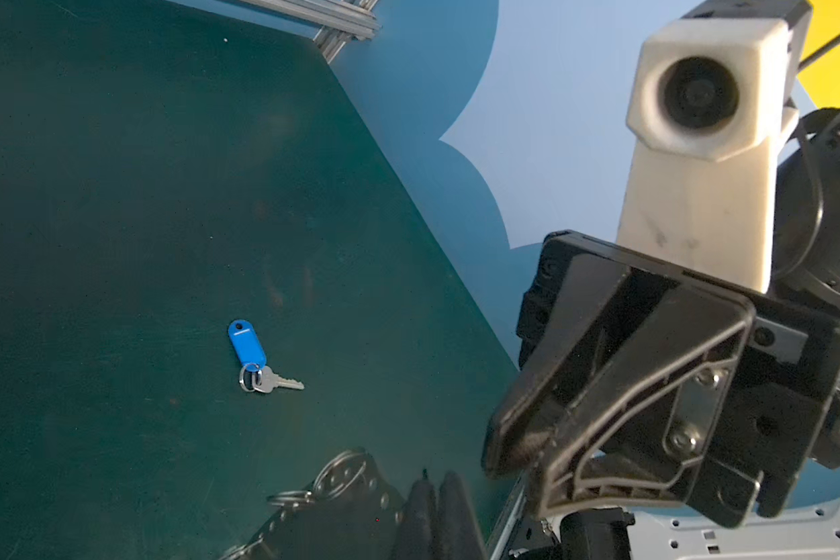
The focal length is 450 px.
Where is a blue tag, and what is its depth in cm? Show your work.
Location: (244, 338)
Endpoints: (235, 319), (258, 371)
Apparent size = sqrt((258 - 235)**2 + (371 - 319)**2) = 57 px
Real size ~ 4.9 cm
Depth = focal length * real size / apparent size = 450 * 4.9 / 57 = 38.7 cm
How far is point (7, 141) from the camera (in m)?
0.347
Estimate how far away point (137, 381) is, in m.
0.329
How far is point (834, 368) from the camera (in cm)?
13.2
